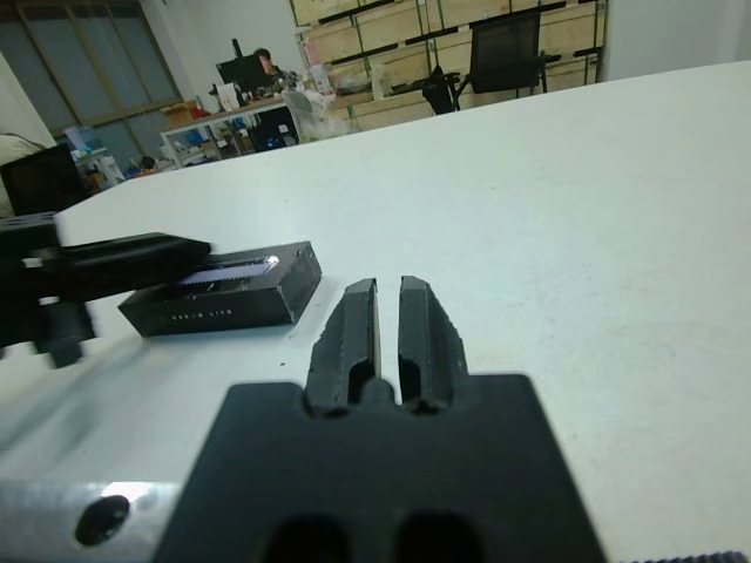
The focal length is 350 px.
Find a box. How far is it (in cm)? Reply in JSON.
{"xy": [223, 290], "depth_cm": 21.2}
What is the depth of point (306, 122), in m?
2.580
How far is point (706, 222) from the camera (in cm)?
20.5
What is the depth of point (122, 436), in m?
0.169
